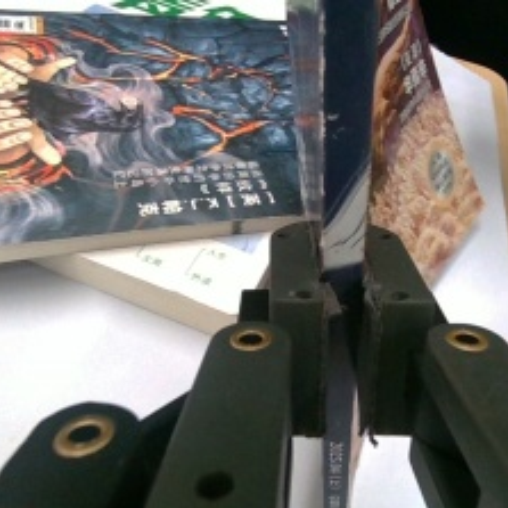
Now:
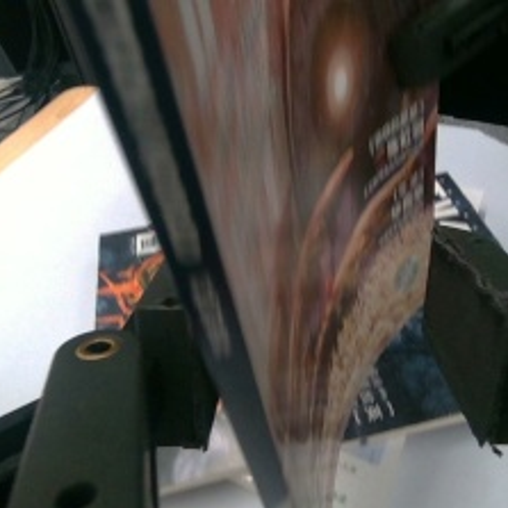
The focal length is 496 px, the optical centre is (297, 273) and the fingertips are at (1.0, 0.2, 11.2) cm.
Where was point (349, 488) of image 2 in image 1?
[215, 271]
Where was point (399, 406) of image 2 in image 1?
[280, 197]
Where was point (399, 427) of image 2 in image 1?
[280, 215]
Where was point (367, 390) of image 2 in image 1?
[245, 179]
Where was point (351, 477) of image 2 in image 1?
[219, 262]
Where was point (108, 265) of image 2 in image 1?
out of view
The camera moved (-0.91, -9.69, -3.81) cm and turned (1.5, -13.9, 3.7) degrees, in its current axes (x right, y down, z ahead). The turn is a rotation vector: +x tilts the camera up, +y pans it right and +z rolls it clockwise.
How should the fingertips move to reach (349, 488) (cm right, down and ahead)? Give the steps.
In image 1: (215, 271)
Lens distortion: small
With the camera's turn undone = (215, 271) rotated by (-1.5, 13.9, -3.7) degrees = (337, 285)
Disparity in y = 285 - 488 = -203 px
Pixels from centre = 285 - 273 = 12 px
Depth = (focal length · move down - pixels from centre · move ahead) / disparity = (496 · (-9.69) - 12 · (-3.81)) / (-203) = (-4806.24 - (-45.72)) / (-203) = -4760.52 / (-203) = 23.5 cm
Right of the camera = (x - centre x) · depth / focal length = (349 - 297) · 23.5 / 496 = 2.5 cm
Down from the camera = (y - centre y) · depth / focal length = (488 - 273) · 23.5 / 496 = 10.2 cm
Offset = (right, down, depth) - fingertips = (2.5, 10.2, 23.5) - (1.0, 0.2, 11.2) = (1.5, 10.0, 12.3) cm
Between the fingers? no
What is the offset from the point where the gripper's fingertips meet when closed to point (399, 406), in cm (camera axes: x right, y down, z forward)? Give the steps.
In image 1: (280, 197)
Lens distortion: small
With the camera's turn undone = (280, 197) rotated by (-1.5, 13.9, -3.7) degrees = (397, 206)
Disparity in y = 206 - 406 = -200 px
Pixels from centre = 206 - 273 = -67 px
Depth = (focal length · move down - pixels from centre · move ahead) / disparity = (496 · (-9.69) - (-67) · (-3.81)) / (-200) = (-4806.24 - 255.27) / (-200) = -5061.51 / (-200) = 25.3 cm
Right of the camera = (x - centre x) · depth / focal length = (399 - 297) · 25.3 / 496 = 5.2 cm
Down from the camera = (y - centre y) · depth / focal length = (406 - 273) · 25.3 / 496 = 6.8 cm
Offset = (right, down, depth) - fingertips = (5.2, 6.8, 25.3) - (1.0, 0.2, 11.2) = (4.2, 6.6, 14.1) cm
Between the fingers? no
